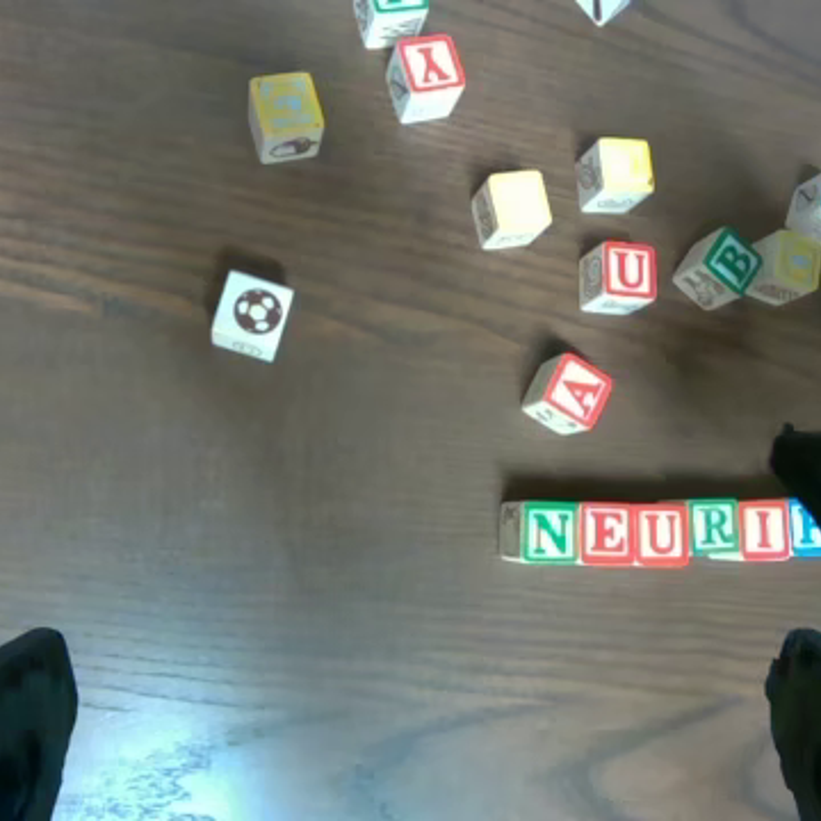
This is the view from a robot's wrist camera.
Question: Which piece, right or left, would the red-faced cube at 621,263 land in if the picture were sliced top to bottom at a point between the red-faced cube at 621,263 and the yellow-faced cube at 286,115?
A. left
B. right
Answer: B. right

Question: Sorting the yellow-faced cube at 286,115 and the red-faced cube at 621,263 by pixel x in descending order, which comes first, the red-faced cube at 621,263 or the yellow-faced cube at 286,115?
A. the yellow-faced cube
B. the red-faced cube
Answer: B. the red-faced cube

